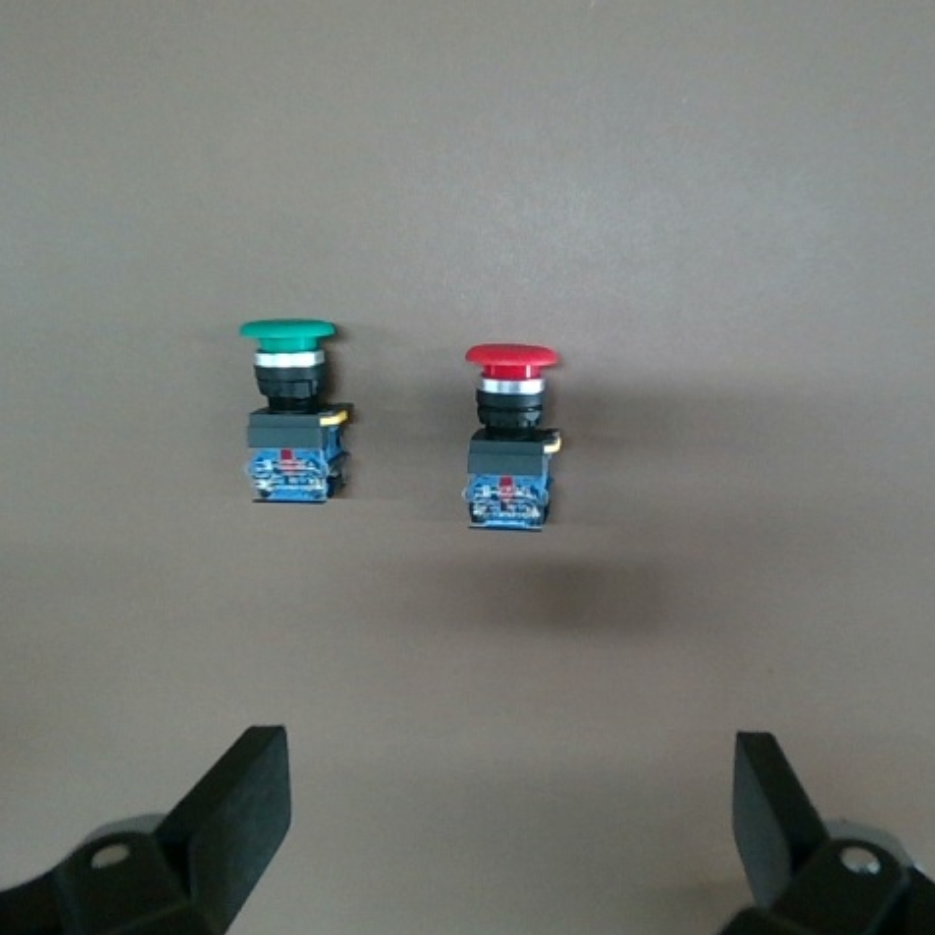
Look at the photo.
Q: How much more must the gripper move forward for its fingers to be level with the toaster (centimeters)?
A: Can't see any toaster
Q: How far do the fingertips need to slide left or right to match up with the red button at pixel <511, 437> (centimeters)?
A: Left: 1.2 centimetres
